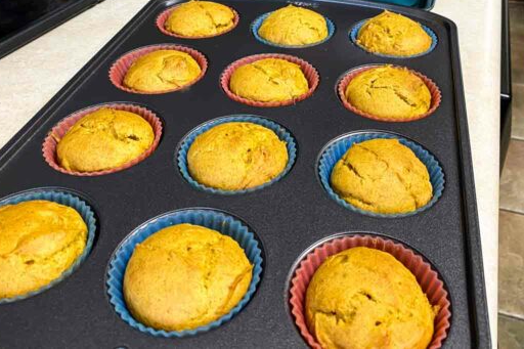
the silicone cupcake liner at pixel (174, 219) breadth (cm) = 7.3
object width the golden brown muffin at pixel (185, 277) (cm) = 5.7
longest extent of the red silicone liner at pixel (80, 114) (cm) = 6.6
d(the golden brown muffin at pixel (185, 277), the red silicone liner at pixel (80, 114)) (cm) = 13.5
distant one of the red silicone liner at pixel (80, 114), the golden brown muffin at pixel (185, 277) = red silicone liner
